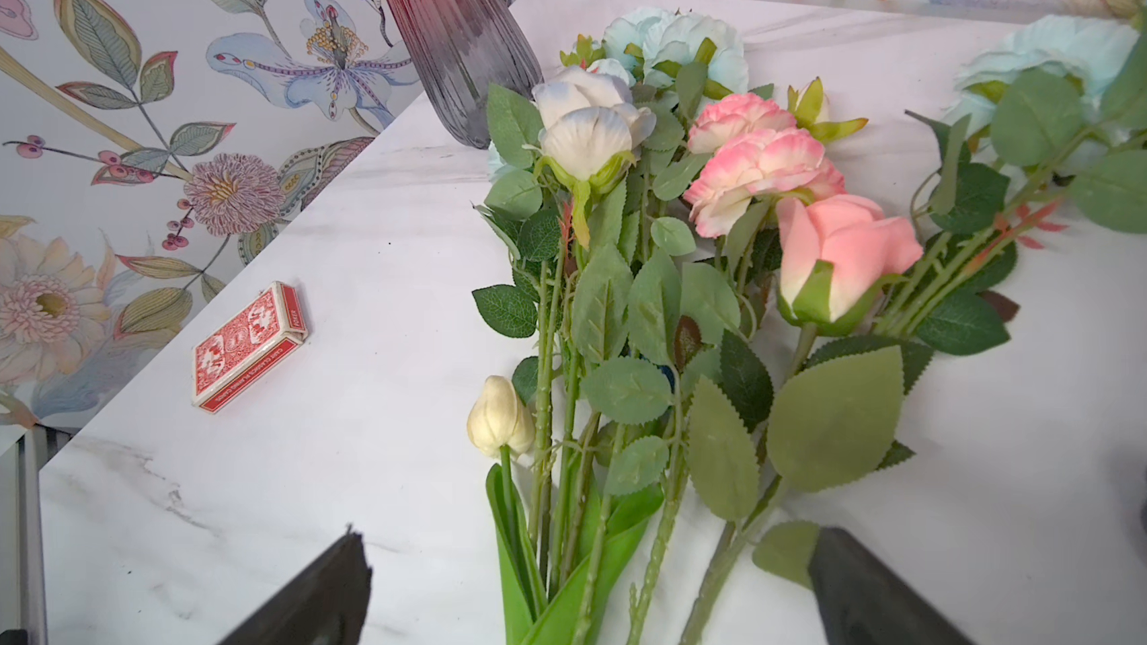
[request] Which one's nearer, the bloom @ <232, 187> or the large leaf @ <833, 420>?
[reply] the large leaf
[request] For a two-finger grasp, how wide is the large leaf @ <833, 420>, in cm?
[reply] 5.4 centimetres
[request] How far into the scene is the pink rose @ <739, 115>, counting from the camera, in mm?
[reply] 250 millimetres
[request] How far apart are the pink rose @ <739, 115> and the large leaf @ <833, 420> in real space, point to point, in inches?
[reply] 6.2 inches
